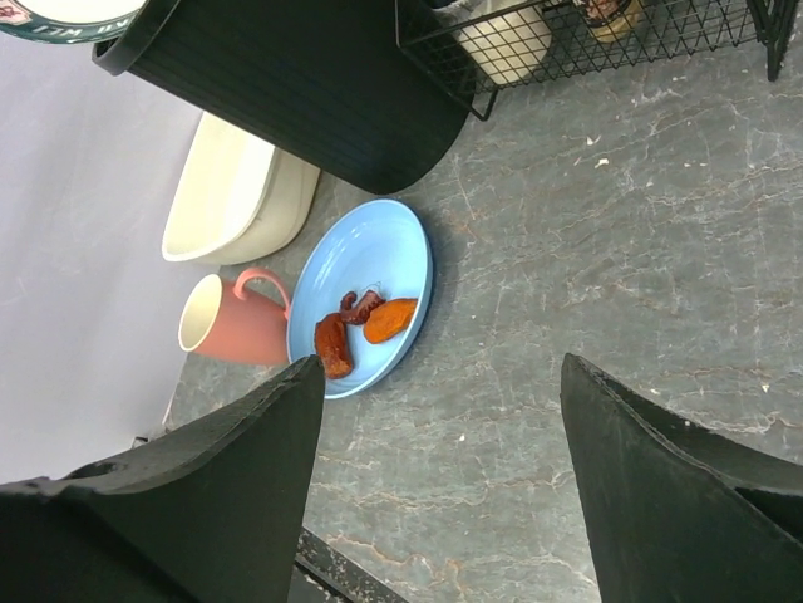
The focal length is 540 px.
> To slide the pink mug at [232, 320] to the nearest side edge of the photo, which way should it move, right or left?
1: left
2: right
1
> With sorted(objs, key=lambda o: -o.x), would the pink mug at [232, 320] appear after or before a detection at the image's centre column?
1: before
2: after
2
